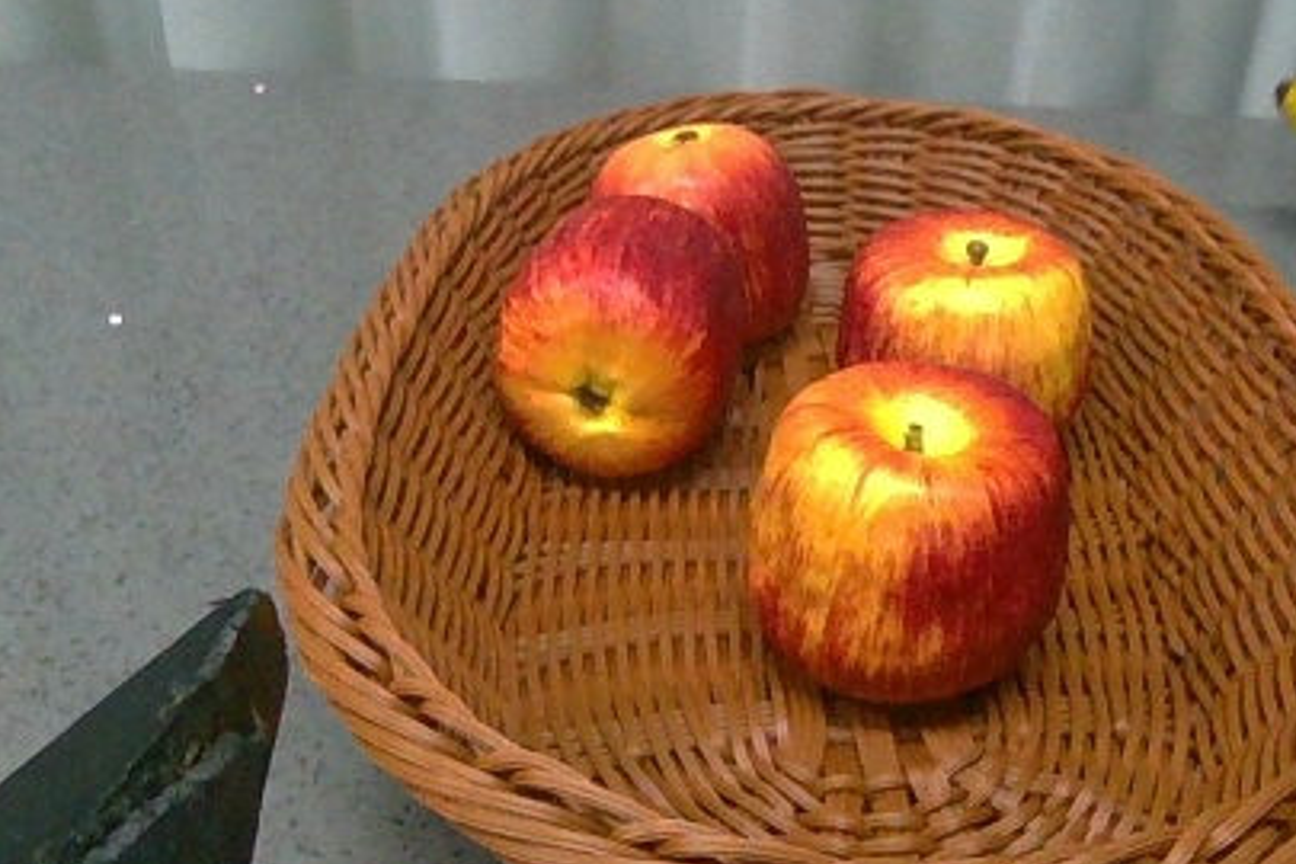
The red apple @ (616, 356) measures 2.5 inches across.
The vector from the brown woven wicker basket @ (532, 641) to the red apple @ (616, 356) has a length of 2.8 inches.
The red apple @ (616, 356) sits 12.6 inches from the camera.
The camera sees the brown woven wicker basket at a depth of 11.6 inches.
